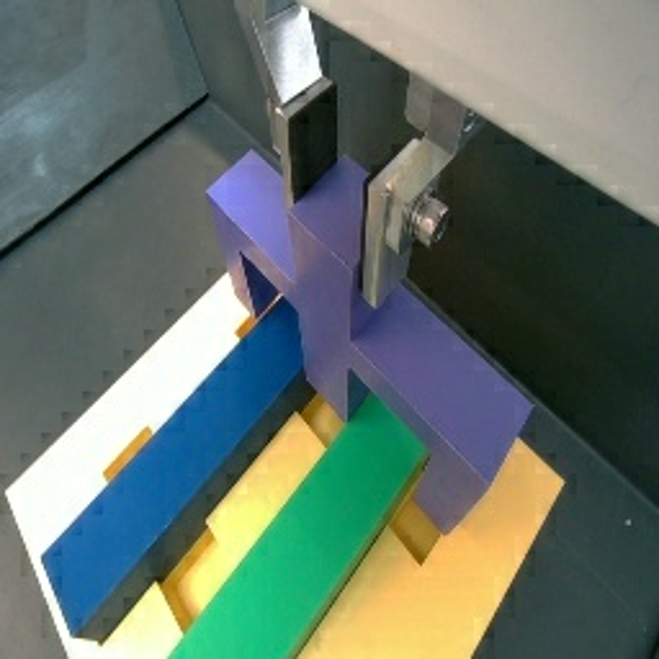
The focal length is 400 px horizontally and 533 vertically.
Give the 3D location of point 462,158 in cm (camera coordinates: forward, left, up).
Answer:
(25.9, -9.1, 8.3)

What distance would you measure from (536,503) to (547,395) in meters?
0.092

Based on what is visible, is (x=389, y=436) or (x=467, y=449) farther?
(x=389, y=436)

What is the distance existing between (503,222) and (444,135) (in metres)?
0.170

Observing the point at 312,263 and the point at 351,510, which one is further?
the point at 351,510

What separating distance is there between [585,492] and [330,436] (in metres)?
0.171

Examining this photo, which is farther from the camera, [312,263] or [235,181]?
[235,181]

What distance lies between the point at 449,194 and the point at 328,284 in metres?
0.162

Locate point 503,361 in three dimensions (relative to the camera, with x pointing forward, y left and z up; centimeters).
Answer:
(30.2, -13.7, -1.8)

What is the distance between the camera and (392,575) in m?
0.204

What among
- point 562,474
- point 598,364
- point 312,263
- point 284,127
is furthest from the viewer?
point 562,474

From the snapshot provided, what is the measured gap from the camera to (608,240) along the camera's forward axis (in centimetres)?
21.1

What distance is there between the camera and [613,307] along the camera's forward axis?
0.225m

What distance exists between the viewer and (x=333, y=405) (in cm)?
21.7

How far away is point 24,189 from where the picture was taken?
0.400 m

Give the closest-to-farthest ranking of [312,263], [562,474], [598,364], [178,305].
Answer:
[312,263]
[598,364]
[562,474]
[178,305]

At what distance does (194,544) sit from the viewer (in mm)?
226

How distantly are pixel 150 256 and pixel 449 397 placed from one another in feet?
1.041

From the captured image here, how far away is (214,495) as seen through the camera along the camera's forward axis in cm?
21.8

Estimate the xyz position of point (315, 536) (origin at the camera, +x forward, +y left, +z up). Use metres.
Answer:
(0.192, 0.003, -0.075)

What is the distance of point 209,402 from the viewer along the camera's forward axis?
222 mm

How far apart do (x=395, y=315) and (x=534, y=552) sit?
172 millimetres

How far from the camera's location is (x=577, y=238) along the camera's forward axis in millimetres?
224
